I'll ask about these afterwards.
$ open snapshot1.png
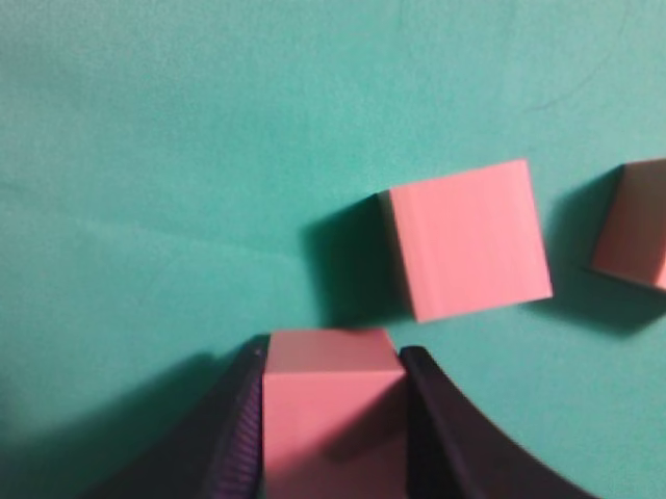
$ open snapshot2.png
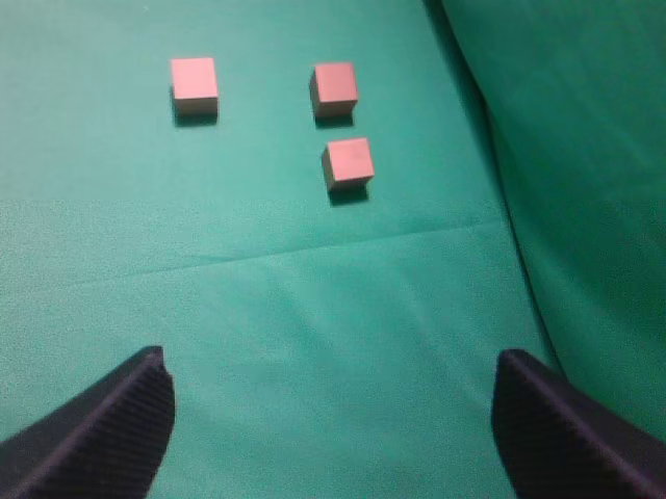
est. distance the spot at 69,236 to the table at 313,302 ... 6.8 inches
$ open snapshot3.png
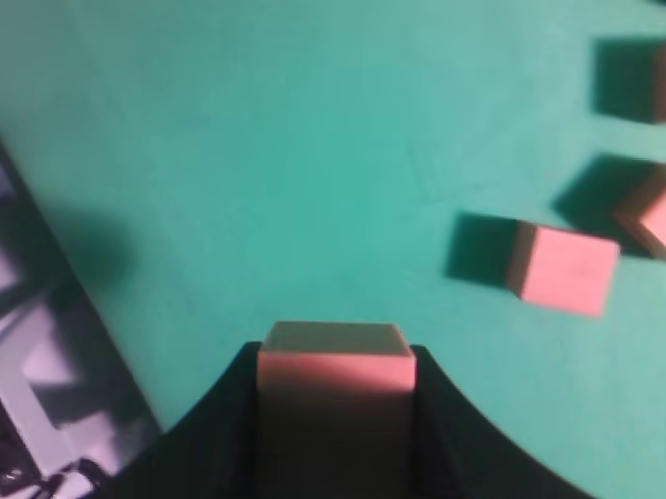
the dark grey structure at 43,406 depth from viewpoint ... 10.4 inches
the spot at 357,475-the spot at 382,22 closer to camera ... the spot at 357,475
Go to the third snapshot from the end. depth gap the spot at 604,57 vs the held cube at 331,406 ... 1.4 inches
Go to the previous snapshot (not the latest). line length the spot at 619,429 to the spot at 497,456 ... 13.1 inches
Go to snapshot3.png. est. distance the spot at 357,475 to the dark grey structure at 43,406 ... 9.1 inches
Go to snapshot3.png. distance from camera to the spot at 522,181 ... 8.9 inches
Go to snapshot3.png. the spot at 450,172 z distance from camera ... 9.0 inches
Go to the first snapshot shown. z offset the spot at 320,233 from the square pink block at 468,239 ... 1.2 inches
